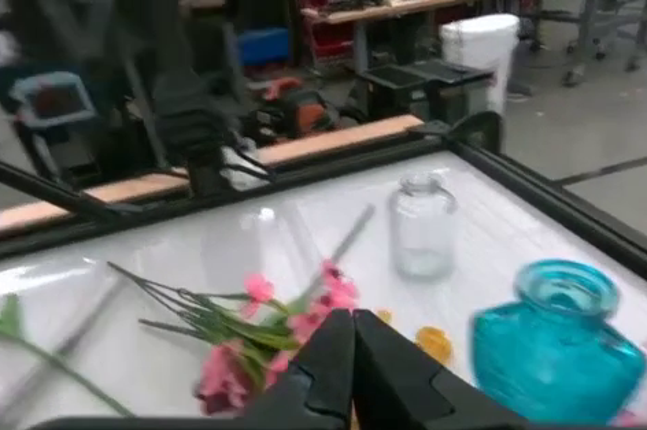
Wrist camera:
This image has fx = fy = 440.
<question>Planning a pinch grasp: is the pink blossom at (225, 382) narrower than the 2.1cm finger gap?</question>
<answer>no</answer>
